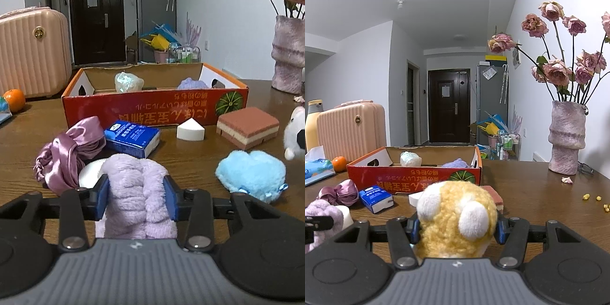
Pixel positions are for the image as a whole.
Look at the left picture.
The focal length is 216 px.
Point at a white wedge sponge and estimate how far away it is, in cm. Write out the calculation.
Pixel: (190, 130)
Edge pixels: (177, 128), (204, 130)
Apparent span = sqrt((204 - 177)^2 + (130 - 128)^2) = 27 px
True span ≈ 4.4 cm
Depth = focal length * true span / apparent span = 216 * 4.4 / 27 = 35.2 cm
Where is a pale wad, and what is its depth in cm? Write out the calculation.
Pixel: (128, 81)
Edge pixels: (114, 82), (144, 82)
Apparent span = 144 - 114 = 30 px
True span ≈ 7.0 cm
Depth = focal length * true span / apparent span = 216 * 7.0 / 30 = 50.4 cm
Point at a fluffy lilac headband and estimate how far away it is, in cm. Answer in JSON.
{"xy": [135, 182], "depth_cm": 14.3}
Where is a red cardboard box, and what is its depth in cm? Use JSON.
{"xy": [156, 107], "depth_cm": 35.1}
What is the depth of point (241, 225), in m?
0.070
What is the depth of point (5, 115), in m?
0.423
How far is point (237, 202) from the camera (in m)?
0.089
